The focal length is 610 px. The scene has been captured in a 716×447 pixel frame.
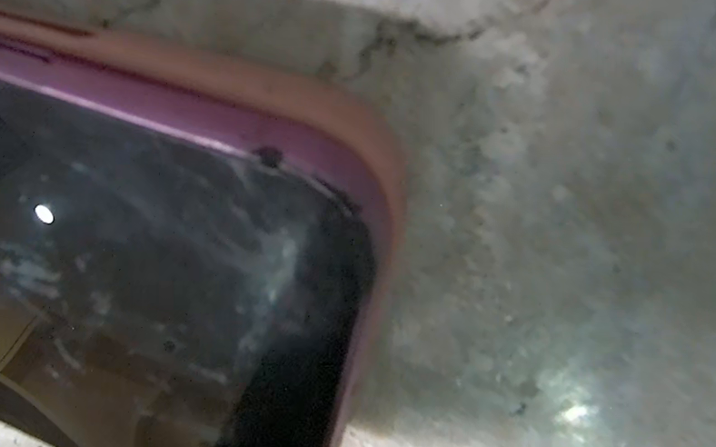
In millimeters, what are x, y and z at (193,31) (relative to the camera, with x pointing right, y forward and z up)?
(-21, 73, 23)

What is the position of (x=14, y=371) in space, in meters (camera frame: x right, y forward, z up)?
(-0.057, 0.097, -0.023)

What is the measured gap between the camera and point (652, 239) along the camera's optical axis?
8.0 centimetres

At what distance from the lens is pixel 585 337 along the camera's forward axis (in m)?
0.090

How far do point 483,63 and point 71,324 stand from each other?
67 mm

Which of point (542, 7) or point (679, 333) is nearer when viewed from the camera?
point (542, 7)

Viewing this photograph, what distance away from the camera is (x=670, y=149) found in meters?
0.074

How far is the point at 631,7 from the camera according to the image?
6.6cm

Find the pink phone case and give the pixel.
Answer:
(129, 84)

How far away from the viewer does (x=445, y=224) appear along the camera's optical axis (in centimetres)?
8.4

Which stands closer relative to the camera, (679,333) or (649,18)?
(649,18)

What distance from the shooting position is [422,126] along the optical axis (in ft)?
0.251

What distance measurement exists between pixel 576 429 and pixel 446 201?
0.135 ft

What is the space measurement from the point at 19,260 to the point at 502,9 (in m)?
0.071

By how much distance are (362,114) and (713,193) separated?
40mm

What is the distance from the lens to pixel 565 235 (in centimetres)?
8.2

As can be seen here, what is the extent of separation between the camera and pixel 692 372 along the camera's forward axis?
0.091 m
